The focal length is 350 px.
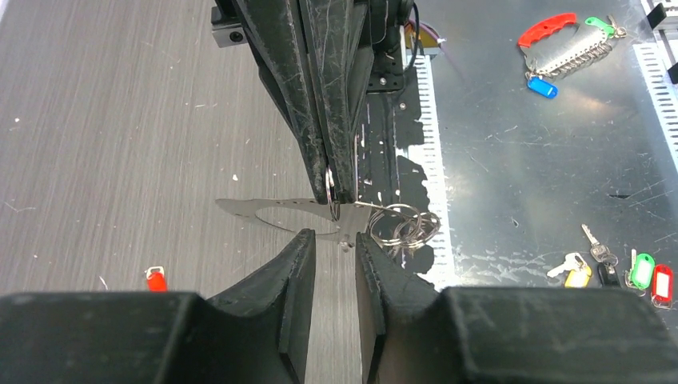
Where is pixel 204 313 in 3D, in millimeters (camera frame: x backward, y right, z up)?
(-37, -15, -13)

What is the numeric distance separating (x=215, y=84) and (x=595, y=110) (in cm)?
62.5

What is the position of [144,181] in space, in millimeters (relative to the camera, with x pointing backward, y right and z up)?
(-548, -310, 21)

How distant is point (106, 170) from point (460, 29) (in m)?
0.648

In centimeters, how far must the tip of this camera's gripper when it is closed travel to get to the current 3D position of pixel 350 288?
34.5

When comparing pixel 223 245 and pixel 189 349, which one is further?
pixel 223 245

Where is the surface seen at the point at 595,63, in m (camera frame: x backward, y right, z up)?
(-0.566, 0.425, 0.216)

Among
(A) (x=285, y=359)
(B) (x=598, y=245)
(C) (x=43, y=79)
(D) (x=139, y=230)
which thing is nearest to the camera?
(A) (x=285, y=359)

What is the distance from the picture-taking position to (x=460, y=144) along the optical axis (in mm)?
533

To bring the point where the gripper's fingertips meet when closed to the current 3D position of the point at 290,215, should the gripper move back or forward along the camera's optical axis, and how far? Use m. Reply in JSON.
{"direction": "forward", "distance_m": 0.364}

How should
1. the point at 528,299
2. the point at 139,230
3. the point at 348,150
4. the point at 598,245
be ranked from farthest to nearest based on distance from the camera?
the point at 139,230
the point at 598,245
the point at 348,150
the point at 528,299

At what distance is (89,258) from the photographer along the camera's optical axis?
512mm

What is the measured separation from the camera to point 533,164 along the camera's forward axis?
0.515m

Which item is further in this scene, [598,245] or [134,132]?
[134,132]

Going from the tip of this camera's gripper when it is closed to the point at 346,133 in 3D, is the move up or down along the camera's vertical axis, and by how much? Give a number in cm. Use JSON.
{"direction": "up", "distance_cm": 3.8}

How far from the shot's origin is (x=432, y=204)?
504 mm

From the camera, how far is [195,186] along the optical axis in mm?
540

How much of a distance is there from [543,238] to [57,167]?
2.505 ft

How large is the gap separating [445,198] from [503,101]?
196 millimetres

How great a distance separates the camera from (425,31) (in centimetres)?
60.0

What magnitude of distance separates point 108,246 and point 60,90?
1.066 ft

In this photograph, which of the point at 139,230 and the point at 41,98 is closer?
the point at 139,230

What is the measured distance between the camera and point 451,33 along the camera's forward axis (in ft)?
1.985

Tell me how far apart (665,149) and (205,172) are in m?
0.700

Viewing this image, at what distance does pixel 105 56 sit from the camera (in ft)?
2.090

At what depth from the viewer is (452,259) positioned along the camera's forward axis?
47.7 cm

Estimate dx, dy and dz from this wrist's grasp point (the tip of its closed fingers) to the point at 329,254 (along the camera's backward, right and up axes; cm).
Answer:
(-34.3, -1.1, -6.7)
